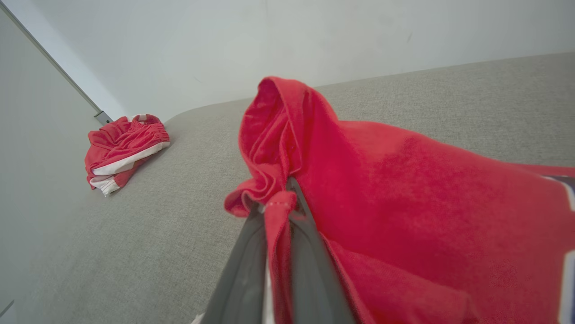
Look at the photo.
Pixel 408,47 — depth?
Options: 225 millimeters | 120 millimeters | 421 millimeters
421 millimeters
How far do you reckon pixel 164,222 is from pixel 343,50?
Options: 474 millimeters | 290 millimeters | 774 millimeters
474 millimeters
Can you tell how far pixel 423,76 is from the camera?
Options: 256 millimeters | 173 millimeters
256 millimeters
